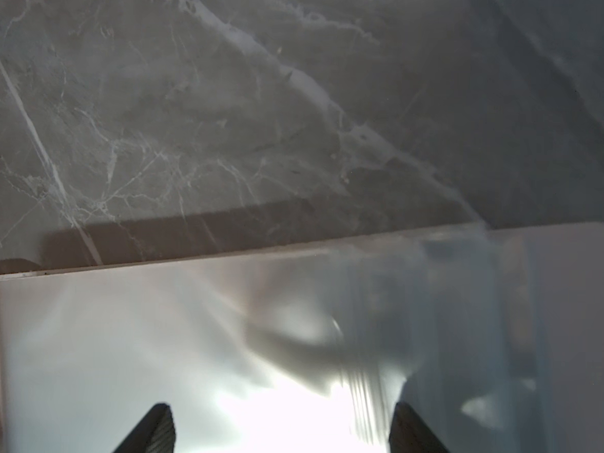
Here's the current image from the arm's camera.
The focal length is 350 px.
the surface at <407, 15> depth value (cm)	10.6
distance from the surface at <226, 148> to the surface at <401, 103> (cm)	6.7
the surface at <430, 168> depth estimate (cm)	10.4
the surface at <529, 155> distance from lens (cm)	9.4
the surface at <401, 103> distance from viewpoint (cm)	10.7
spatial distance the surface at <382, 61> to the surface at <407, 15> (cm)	1.3
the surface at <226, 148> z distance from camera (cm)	13.5
